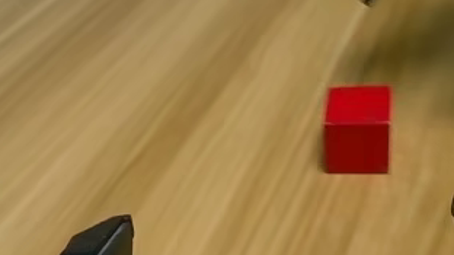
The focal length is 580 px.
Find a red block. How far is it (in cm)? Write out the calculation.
Location: (358, 117)
Edges: (357, 86), (357, 172)
Apparent size = 172 - 86 = 86 px
Real size ~ 5.4 cm
Distance from the camera = focal length * real size / apparent size = 580 * 5.4 / 86 = 36.4 cm
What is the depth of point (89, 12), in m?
0.59
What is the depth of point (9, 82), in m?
0.51
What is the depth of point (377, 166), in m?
0.35
